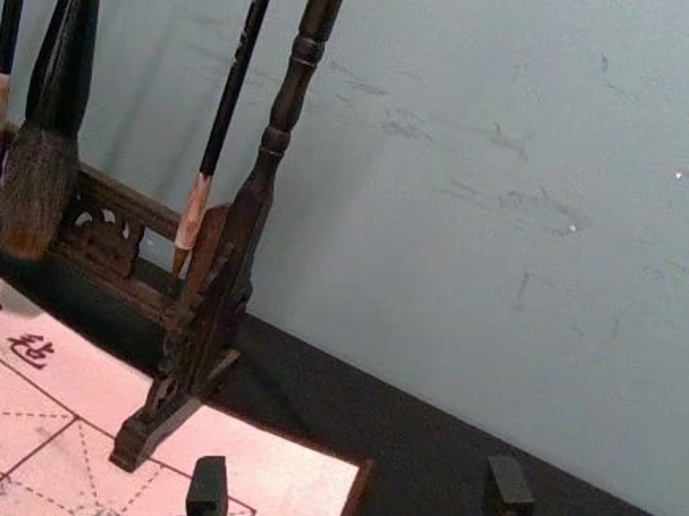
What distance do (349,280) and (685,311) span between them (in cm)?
20.8

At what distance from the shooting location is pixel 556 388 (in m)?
0.411

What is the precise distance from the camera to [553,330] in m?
0.401

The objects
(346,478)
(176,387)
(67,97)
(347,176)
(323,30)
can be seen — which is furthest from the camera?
(347,176)

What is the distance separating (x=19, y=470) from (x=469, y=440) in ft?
0.873

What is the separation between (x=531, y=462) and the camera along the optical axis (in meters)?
0.413

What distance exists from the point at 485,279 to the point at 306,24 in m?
0.215

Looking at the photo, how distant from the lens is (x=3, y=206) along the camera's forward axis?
298 millimetres

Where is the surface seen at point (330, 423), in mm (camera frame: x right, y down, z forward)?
(-9, 99, 370)

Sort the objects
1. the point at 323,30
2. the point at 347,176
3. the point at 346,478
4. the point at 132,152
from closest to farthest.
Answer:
the point at 323,30
the point at 346,478
the point at 347,176
the point at 132,152

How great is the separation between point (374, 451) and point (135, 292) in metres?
0.164

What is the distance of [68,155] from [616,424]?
36.5cm

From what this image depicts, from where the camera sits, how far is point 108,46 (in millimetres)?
423

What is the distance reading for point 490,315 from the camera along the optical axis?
0.409 metres

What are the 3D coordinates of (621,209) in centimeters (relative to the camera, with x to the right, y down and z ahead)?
(16.3, -2.8, 37.2)

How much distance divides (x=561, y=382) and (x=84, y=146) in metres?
0.369

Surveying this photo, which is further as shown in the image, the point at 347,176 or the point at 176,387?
the point at 347,176

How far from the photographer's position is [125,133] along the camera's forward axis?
0.437 m

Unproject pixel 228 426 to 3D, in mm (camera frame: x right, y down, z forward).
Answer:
(-63, 92, 335)

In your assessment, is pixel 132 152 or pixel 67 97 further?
pixel 132 152

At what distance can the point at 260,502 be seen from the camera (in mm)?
297

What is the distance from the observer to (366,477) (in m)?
0.328

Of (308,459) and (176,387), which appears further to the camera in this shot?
(308,459)
